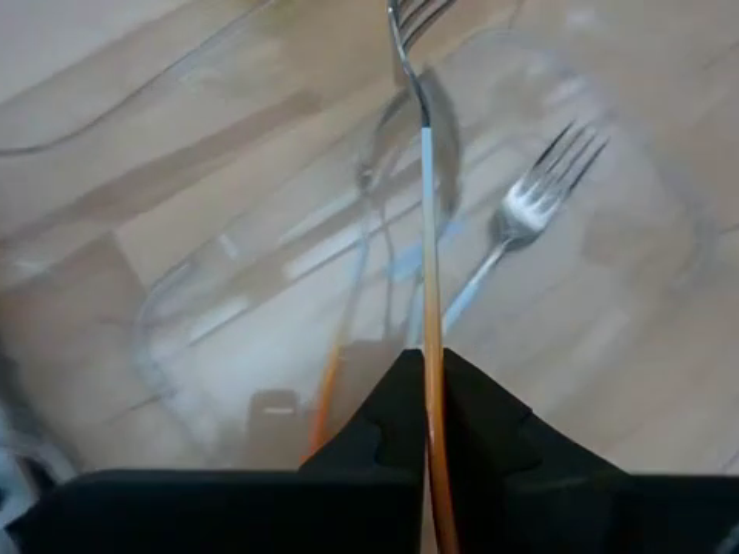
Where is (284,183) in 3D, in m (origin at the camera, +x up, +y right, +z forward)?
(0.040, -0.037, 0.216)

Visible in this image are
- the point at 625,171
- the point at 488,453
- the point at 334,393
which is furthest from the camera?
the point at 625,171

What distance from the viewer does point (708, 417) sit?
0.201 meters

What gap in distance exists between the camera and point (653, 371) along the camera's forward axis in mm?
204

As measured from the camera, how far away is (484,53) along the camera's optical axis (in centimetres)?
22.9

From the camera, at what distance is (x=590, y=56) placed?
230 millimetres

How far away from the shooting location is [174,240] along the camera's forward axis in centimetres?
21.0

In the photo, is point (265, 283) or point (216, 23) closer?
point (265, 283)

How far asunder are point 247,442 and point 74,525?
0.169m

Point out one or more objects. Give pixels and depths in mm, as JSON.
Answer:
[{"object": "silver fork", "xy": [422, 170], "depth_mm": 210}]

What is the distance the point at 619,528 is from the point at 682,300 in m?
0.209

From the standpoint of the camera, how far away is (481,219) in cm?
21.4

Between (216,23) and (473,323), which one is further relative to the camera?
(216,23)

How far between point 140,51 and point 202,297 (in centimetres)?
11.7

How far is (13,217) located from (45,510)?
0.722ft

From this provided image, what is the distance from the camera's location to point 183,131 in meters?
0.219

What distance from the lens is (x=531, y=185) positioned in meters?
0.218

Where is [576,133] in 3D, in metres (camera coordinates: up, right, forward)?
(0.065, 0.093, 0.223)
